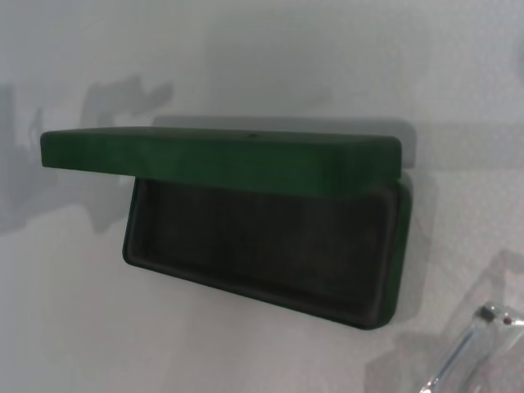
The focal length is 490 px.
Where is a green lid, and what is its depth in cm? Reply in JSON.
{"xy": [281, 163], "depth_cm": 16.3}
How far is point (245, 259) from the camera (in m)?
0.247
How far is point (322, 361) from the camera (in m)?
0.224
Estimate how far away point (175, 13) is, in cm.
30.7
